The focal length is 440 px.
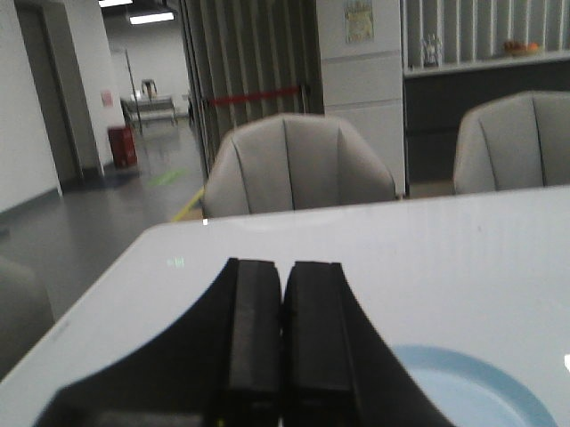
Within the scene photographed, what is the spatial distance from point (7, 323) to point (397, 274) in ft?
1.894

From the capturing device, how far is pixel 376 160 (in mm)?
1094

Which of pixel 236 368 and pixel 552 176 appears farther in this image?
pixel 552 176

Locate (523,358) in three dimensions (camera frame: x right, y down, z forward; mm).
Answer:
(221, 153, 410)

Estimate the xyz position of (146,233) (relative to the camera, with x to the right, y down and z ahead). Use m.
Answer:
(-0.281, 0.080, 0.884)

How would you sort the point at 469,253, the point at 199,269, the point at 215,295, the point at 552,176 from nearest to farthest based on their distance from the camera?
1. the point at 215,295
2. the point at 469,253
3. the point at 199,269
4. the point at 552,176

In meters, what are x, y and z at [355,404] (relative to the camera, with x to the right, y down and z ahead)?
(0.011, 0.033, 0.069)

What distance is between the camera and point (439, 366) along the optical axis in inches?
15.91

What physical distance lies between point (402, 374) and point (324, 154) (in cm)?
108.0

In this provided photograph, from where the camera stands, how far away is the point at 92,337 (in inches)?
20.79

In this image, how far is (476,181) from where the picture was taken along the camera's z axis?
3.249ft

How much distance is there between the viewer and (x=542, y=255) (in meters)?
0.603

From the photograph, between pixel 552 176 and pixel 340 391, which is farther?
pixel 552 176

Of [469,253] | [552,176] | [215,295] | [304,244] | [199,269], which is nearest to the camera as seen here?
[215,295]

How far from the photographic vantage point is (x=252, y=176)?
113.3 centimetres

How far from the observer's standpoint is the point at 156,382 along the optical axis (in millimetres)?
67

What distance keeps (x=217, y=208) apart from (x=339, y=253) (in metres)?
0.436

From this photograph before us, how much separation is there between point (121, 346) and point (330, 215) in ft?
1.568

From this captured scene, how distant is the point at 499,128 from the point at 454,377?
0.802 m

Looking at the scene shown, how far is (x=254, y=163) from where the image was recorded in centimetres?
113.8

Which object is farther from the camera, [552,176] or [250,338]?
[552,176]

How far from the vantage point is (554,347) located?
41.8 centimetres

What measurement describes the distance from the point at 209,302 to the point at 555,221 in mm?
772
